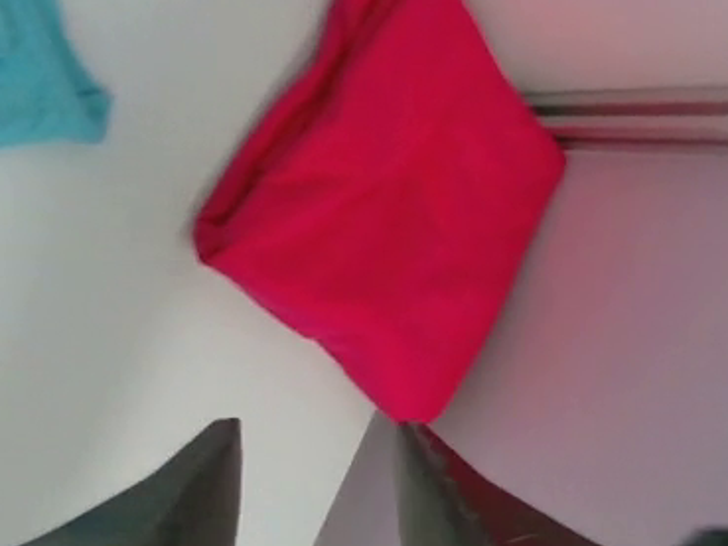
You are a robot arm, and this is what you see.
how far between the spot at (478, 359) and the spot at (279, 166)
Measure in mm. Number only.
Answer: 186
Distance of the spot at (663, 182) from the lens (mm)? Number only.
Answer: 440
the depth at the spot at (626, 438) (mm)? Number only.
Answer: 405
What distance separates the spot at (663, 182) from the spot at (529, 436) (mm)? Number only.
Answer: 161
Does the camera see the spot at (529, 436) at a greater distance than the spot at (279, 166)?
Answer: Yes.
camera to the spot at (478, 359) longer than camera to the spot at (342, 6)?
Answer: Yes.
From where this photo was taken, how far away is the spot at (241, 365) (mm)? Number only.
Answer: 430
